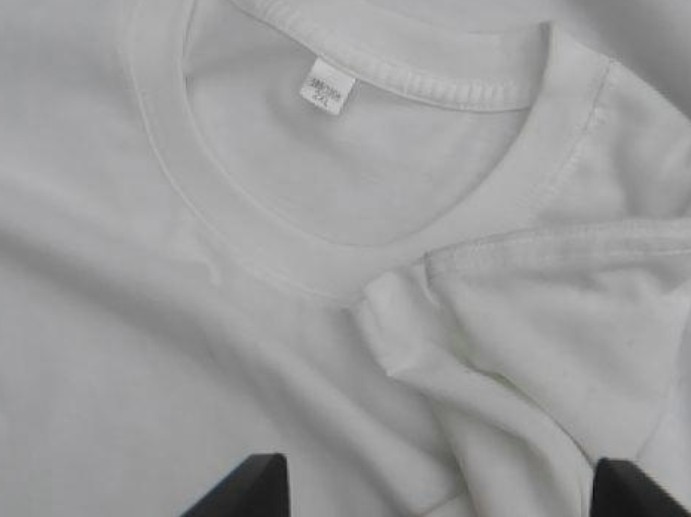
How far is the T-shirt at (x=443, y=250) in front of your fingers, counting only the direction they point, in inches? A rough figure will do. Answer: I'd say 5 inches.
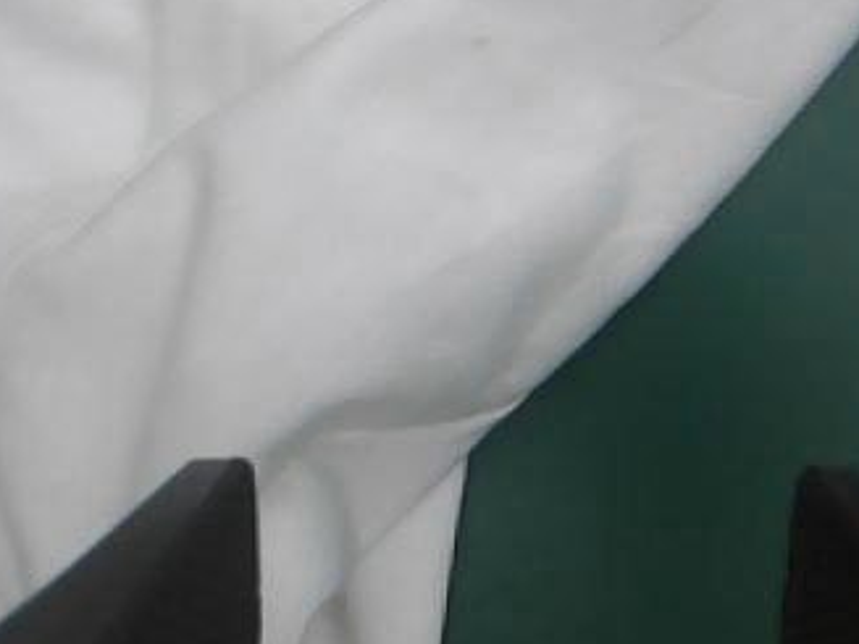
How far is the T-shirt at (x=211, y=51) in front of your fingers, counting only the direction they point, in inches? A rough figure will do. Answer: I'd say 6 inches.
